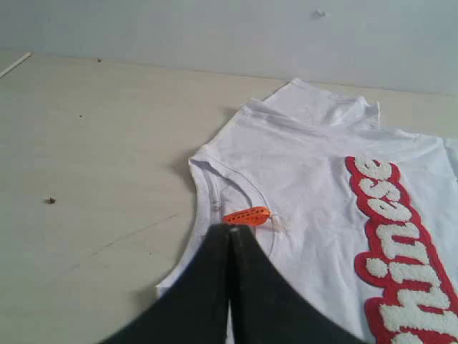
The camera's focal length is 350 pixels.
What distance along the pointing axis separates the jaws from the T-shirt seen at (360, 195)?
Approximately 27.3 cm.

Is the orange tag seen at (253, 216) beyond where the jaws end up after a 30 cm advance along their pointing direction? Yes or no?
No.

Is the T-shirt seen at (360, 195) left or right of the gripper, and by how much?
Right by 15.4 cm.

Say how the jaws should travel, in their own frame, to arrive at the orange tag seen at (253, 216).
Right by 2.4 cm; down by 10.6 cm; forward by 20.4 cm.

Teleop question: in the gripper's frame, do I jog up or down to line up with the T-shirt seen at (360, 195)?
Down.

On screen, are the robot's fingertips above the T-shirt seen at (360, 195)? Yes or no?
No.

